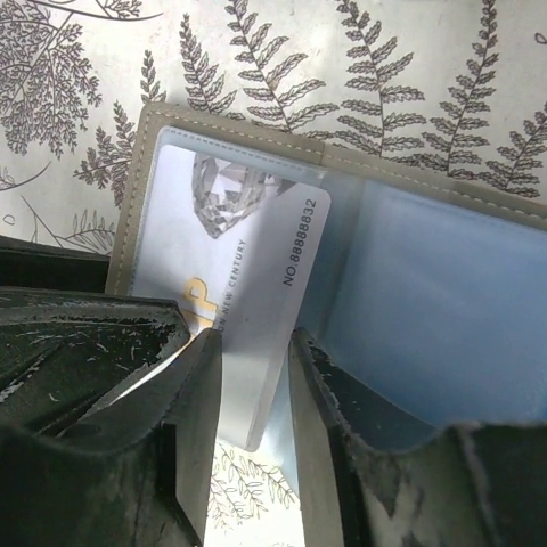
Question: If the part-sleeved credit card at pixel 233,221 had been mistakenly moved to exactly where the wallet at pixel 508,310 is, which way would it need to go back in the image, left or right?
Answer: left

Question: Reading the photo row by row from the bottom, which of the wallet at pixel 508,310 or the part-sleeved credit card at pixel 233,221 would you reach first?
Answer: the wallet

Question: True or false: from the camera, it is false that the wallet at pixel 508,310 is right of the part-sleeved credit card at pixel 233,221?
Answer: false

